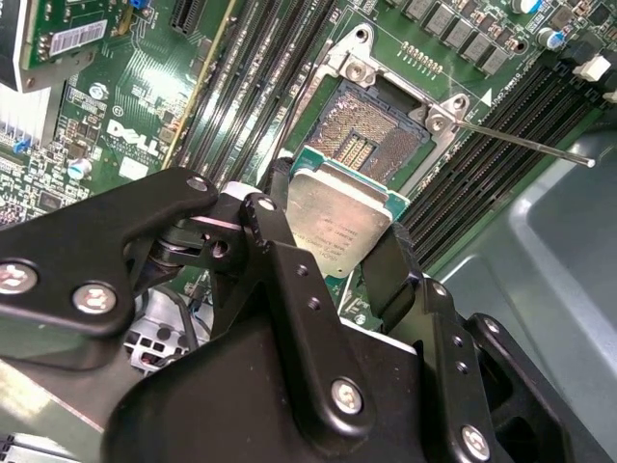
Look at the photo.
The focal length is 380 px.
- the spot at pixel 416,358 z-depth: 9.4 cm
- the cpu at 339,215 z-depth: 14.7 cm
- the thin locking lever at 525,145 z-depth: 13.9 cm
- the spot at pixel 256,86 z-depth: 17.4 cm
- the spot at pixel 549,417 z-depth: 8.9 cm
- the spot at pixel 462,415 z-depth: 7.3 cm
